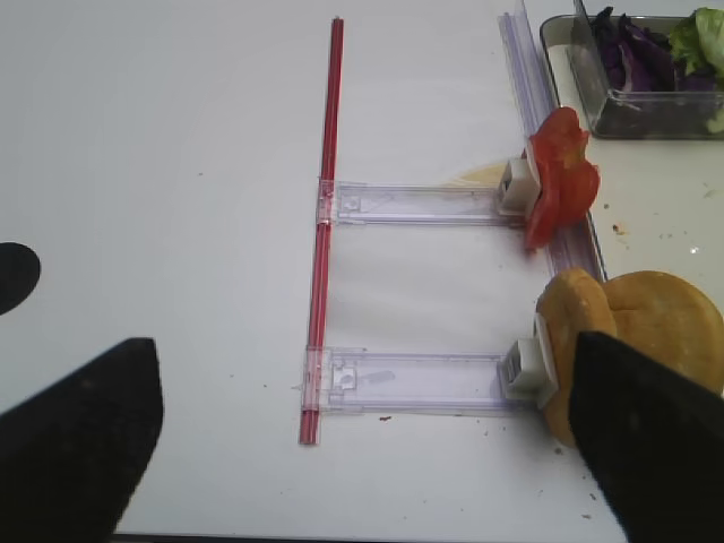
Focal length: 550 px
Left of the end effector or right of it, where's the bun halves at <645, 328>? Right
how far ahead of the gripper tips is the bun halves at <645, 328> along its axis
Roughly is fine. 15 cm
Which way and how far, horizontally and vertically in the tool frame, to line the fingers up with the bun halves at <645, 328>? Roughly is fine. 15 cm right, 8 cm down
